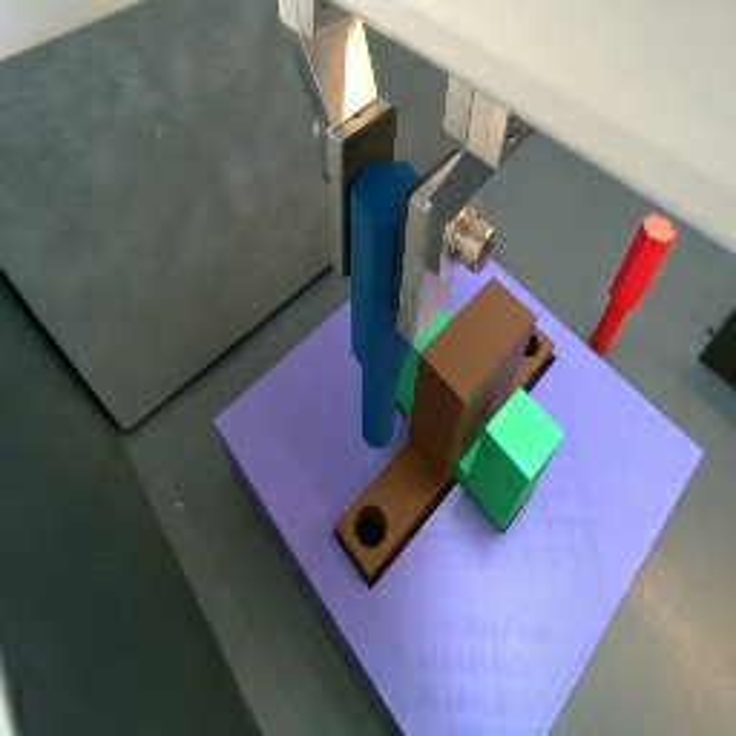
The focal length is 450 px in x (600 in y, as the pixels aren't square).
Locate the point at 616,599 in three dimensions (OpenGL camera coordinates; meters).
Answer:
(0.145, -0.096, -0.251)

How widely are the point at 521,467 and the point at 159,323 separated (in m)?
0.283

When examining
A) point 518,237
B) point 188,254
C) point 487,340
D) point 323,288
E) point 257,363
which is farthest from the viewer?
point 518,237

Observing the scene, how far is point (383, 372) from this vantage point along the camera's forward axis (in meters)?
0.171

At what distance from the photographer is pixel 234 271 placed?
0.385 meters

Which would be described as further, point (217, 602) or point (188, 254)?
point (188, 254)

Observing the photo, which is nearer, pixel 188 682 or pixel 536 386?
pixel 188 682

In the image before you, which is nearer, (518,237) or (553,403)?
(553,403)

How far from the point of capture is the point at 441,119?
18.93 inches

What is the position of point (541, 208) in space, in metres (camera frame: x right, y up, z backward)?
(0.194, 0.130, -0.475)

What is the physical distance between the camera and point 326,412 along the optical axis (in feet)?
1.000

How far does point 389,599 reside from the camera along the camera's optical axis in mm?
251

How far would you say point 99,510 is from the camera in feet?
0.875

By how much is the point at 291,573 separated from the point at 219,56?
311 mm

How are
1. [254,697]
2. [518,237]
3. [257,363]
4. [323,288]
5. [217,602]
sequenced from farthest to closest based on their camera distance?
[518,237], [323,288], [257,363], [217,602], [254,697]

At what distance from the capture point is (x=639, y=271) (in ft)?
1.087

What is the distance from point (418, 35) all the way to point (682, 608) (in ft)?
1.130

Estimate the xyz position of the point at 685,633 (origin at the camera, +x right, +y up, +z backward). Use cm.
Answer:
(21.4, -12.9, -29.2)

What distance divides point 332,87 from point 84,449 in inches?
10.21

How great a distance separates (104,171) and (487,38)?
13.59 inches

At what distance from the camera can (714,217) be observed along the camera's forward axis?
2.22 inches

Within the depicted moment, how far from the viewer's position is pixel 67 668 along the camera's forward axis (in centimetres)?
17.7

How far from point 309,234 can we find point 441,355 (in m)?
0.227
